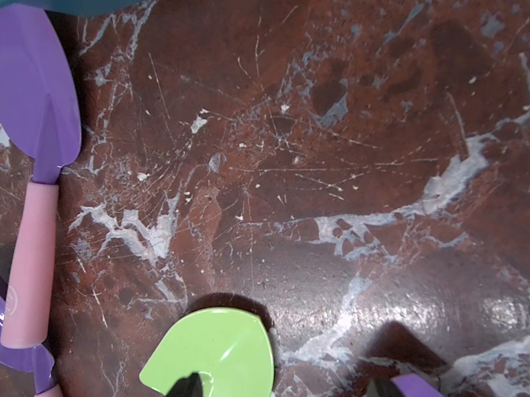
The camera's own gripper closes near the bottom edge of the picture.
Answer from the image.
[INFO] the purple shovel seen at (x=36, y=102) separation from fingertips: 23 cm
